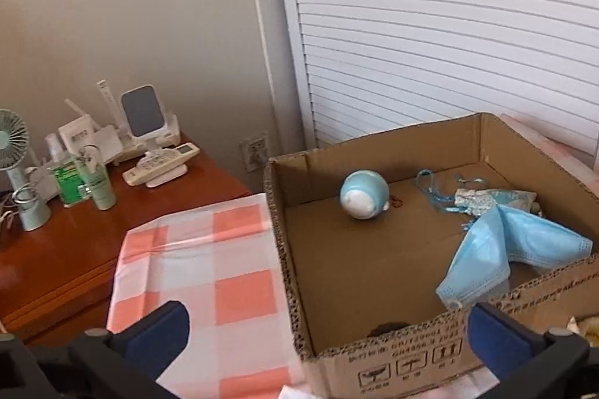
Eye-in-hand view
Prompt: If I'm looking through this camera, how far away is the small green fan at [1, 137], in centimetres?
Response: approximately 54.1 centimetres

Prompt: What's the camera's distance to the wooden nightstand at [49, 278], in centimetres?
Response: approximately 50.3 centimetres

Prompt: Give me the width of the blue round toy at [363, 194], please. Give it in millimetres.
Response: approximately 46 millimetres

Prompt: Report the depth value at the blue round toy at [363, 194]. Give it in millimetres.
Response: approximately 394 millimetres

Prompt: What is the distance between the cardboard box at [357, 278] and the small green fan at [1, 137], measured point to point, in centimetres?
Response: approximately 60.5 centimetres

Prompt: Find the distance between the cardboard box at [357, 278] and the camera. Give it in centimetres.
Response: approximately 35.7 centimetres

